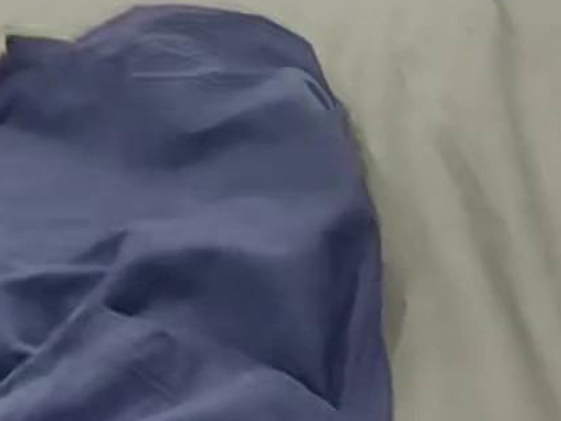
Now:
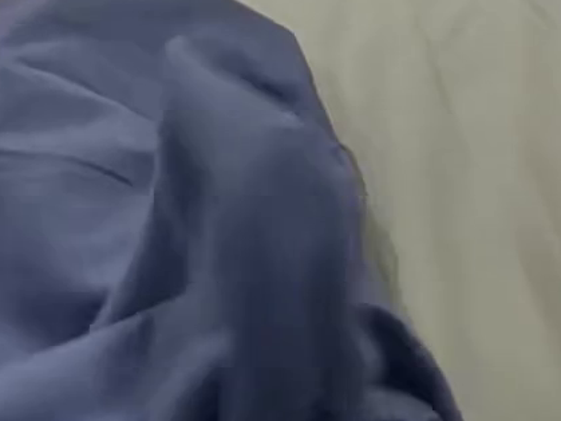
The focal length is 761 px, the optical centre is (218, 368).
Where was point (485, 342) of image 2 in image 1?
[419, 180]
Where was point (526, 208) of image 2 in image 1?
[448, 129]
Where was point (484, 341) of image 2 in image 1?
[418, 179]
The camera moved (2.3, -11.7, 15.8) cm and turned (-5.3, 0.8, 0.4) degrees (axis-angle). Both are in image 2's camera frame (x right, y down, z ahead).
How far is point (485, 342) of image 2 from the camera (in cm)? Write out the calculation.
Same point in image 1: (419, 180)
Lens distortion: too large to triangulate
Depth by eye ≈ 18.7 cm
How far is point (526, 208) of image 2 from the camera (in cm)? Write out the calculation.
Same point in image 1: (448, 129)
Lens distortion: too large to triangulate
Depth by eye ≈ 22.1 cm
